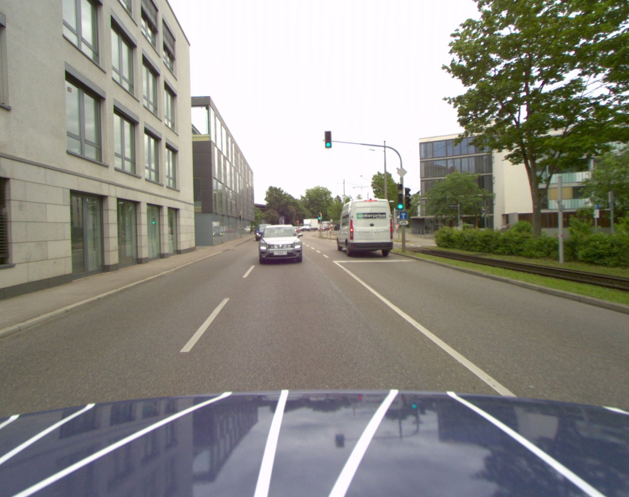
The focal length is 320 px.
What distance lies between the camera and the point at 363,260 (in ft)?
51.0

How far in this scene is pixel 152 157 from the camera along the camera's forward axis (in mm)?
15768

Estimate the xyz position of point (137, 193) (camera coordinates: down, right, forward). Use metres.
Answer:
(-2.38, -7.71, 13.17)

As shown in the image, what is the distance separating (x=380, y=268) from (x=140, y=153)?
11.4m

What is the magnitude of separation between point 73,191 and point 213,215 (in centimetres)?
1954

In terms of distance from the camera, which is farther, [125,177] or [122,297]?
[125,177]

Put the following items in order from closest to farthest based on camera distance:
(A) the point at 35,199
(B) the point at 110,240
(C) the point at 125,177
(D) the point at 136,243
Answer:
(A) the point at 35,199 → (B) the point at 110,240 → (C) the point at 125,177 → (D) the point at 136,243

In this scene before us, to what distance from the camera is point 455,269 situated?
469 inches

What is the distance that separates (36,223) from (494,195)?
40.0m

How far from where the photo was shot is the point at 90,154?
1018 cm

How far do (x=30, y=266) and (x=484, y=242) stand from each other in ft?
60.8

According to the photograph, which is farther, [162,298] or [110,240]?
[110,240]

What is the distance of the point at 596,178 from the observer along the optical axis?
2830cm

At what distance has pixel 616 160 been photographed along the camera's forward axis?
28723 mm

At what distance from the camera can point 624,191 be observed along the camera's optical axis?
28403 millimetres

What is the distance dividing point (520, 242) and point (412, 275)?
6966mm

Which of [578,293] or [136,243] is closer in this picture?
[578,293]

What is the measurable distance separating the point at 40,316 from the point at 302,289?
18.8ft

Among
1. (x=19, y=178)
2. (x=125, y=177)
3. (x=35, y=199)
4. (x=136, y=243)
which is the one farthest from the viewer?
(x=136, y=243)

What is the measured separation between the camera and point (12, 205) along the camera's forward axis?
692cm

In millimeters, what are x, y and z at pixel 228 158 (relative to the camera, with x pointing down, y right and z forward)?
(-10244, -9962, 35522)

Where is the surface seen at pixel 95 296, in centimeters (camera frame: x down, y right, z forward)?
(122, -556, 777)

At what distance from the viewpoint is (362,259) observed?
52.5ft
